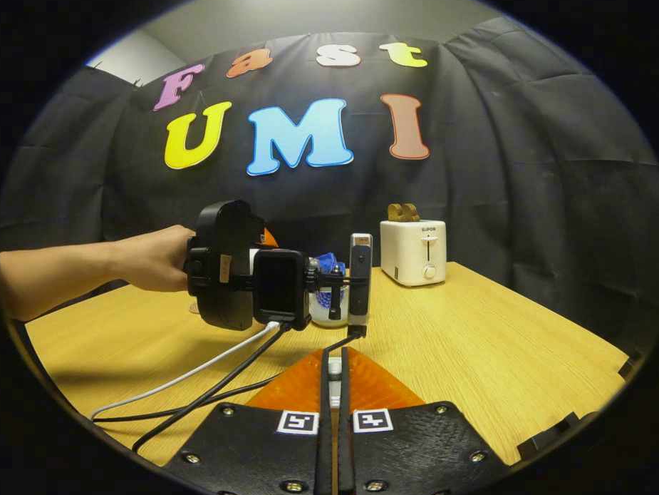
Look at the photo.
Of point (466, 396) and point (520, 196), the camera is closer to point (466, 396).
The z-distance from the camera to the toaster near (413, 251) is 481 millimeters.
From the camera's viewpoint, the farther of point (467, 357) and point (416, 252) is point (416, 252).
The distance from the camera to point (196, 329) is 330 millimeters.
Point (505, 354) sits 181 millimeters from the camera.
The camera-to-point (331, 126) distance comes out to 673 millimeters.
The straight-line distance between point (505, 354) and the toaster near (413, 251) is 330 millimeters.
